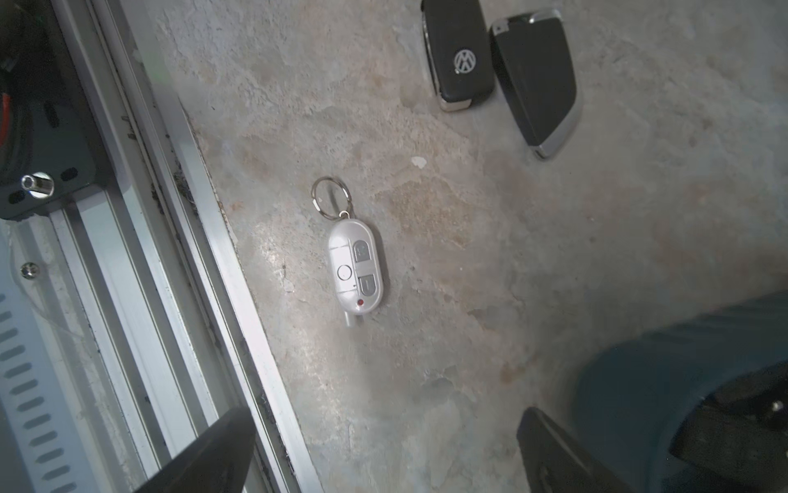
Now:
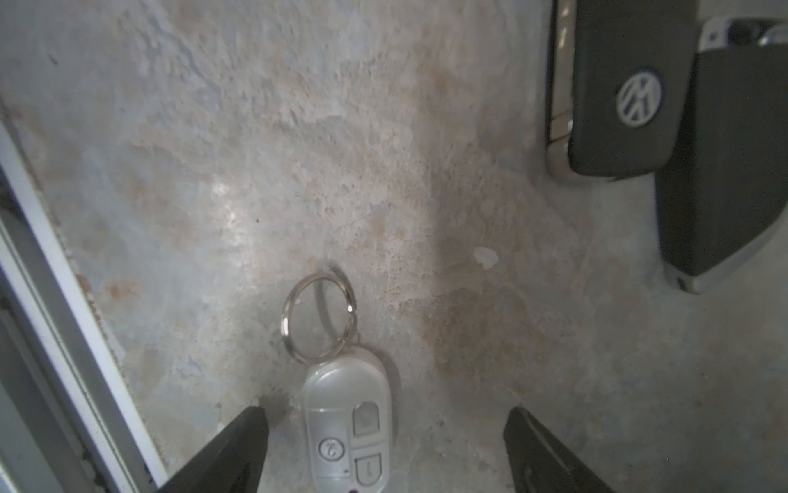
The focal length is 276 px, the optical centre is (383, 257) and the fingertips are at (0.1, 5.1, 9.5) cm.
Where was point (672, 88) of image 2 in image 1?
[480, 53]
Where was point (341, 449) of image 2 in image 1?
[349, 271]
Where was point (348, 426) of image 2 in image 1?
[351, 255]
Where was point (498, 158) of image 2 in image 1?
[414, 109]
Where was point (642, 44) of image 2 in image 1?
[458, 38]
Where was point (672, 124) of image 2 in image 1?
[486, 68]
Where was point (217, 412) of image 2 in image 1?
[283, 271]
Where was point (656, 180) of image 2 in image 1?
[508, 103]
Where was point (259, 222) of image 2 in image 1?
[298, 162]
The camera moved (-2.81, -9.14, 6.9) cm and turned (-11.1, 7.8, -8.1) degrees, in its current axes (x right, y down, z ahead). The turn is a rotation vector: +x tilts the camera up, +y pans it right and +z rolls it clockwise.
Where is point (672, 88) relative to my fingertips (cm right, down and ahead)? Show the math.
Match in image 1: (480, 53)
Lens distortion: small
Without the rotation = (480, 53) rotated by (11.1, -7.8, 8.1) degrees = (487, -14)
Disparity in x = 487 - 672 = -185 px
Pixels from centre = 487 - 383 = 104 px
Depth = (focal length * move right - pixels from centre * move ahead) / disparity = (276 * (-2.81) - 104 * 6.9) / (-185) = (-775.56 - 717.6) / (-185) = -1493.16 / (-185) = 8.1 cm
Right of the camera: about 8.5 cm
Down from the camera: about -4.6 cm
From the fingertips = (right, down, depth) - fingertips = (8.5, -4.6, 8.1) - (0.1, 5.1, 9.5) = (8.4, -9.7, -1.4) cm
Between the fingers? no
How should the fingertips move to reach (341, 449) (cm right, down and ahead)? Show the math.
Match in image 1: (349, 271)
Lens distortion: small
Without the rotation = (349, 271) rotated by (11.1, -7.8, 8.1) degrees = (312, 209)
Disparity in y = 209 - 449 = -240 px
Pixels from centre = 209 - 257 = -48 px
Depth = (focal length * move down - pixels from centre * move ahead) / disparity = (276 * (-9.14) - (-48) * 6.9) / (-240) = (-2522.64 - (-331.2)) / (-240) = -2191.44 / (-240) = 9.1 cm
Right of the camera: about -1.4 cm
Down from the camera: about 5.9 cm
From the fingertips = (right, down, depth) - fingertips = (-1.4, 5.9, 9.1) - (0.1, 5.1, 9.5) = (-1.5, 0.8, -0.4) cm
Between the fingers? yes
